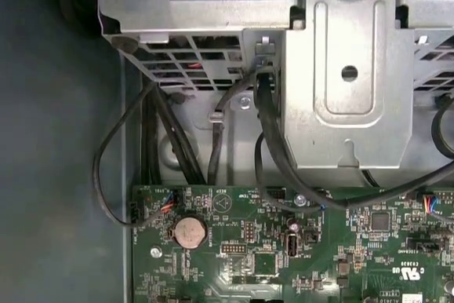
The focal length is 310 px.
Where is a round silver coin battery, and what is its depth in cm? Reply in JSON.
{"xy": [188, 230], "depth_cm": 19.9}
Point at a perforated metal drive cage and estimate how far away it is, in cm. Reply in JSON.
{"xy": [349, 78], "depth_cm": 11.7}
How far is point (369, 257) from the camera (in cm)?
20.1
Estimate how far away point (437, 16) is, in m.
0.117
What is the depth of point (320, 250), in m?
0.202
